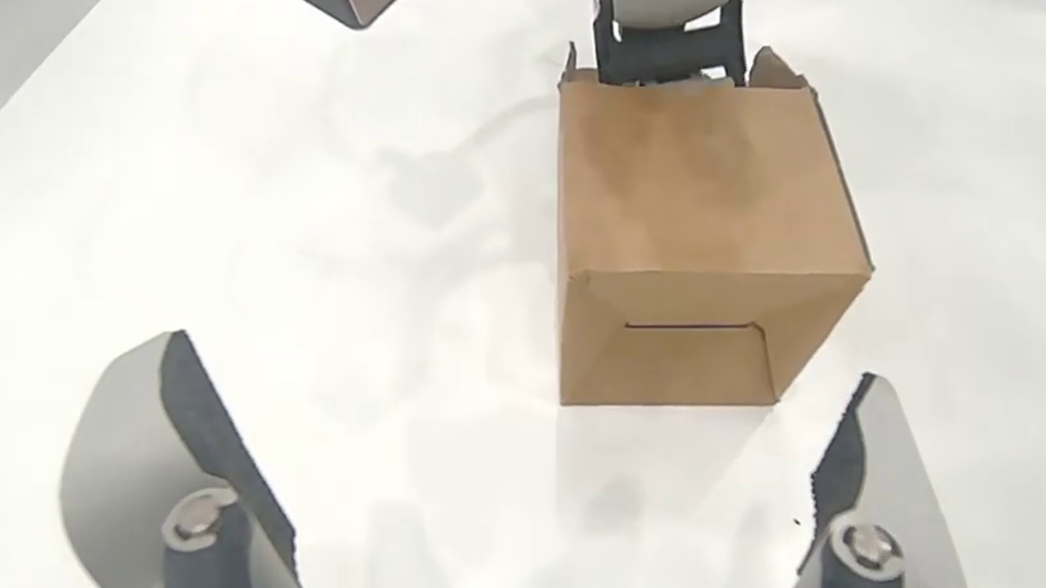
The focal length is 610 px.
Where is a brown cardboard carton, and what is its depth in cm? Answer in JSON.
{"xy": [714, 255], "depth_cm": 16.4}
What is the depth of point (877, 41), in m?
0.341
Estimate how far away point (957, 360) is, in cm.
23.4
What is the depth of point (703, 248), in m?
0.165
